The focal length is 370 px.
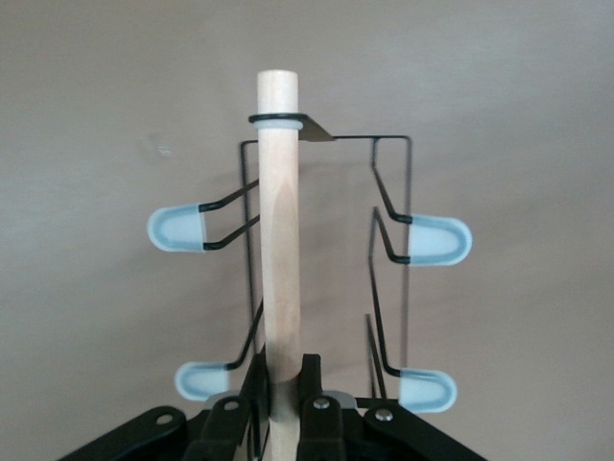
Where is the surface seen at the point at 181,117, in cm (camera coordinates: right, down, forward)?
(-13.6, -12.4, 39.2)

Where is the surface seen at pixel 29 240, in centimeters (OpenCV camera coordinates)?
(-31.5, 0.7, 41.3)

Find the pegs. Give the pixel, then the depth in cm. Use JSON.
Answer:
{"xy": [177, 229], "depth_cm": 15.1}

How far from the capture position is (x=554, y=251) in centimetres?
42.7

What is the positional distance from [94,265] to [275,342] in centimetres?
37.1

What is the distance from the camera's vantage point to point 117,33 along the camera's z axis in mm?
375

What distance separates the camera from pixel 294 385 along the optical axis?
13.8 cm

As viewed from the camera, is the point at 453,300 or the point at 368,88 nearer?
the point at 368,88

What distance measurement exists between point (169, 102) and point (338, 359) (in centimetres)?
34.7

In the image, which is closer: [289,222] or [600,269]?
[289,222]

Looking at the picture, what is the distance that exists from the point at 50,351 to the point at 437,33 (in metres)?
0.565

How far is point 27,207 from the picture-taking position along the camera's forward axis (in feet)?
1.333

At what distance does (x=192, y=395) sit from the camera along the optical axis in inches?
6.66

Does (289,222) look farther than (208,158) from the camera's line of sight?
No

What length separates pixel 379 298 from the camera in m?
0.434

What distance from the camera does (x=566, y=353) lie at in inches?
17.80

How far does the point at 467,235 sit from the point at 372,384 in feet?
1.164

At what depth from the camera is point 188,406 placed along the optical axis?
1.490 ft
